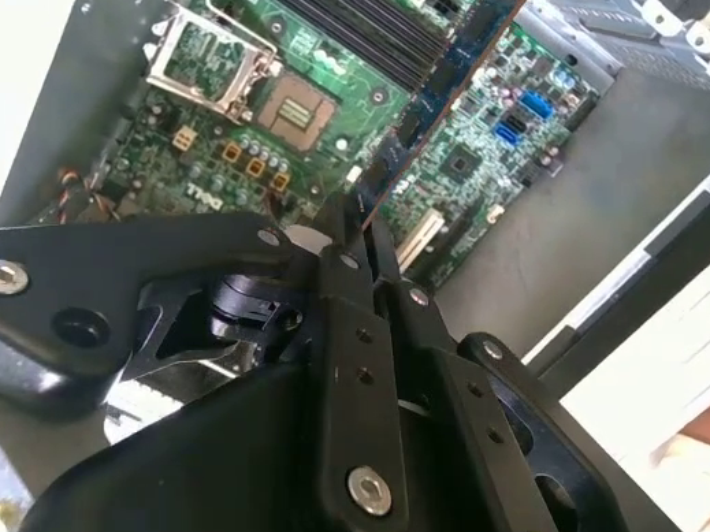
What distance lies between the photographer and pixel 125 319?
7.5 cm

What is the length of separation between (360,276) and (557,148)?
0.283 metres

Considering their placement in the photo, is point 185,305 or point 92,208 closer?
point 185,305

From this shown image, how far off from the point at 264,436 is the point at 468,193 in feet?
1.058

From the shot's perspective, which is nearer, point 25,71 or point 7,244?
point 7,244

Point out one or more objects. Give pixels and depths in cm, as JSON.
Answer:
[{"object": "ram", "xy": [443, 81], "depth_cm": 14.3}]

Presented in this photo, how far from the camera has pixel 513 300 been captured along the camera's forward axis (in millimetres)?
329

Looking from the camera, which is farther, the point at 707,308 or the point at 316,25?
the point at 707,308

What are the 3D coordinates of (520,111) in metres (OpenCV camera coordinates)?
(0.106, -0.099, 0.347)

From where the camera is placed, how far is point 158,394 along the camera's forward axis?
255 millimetres

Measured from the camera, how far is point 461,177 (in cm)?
36.7

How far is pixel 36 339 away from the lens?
0.211 ft

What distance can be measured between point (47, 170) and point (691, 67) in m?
0.301

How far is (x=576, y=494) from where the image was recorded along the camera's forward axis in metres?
0.094

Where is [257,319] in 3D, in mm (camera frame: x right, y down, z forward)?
(-20, 11, 113)

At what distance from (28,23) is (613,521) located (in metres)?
0.223

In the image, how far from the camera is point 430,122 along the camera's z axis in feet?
0.461

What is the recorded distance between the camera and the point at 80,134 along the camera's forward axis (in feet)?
0.919
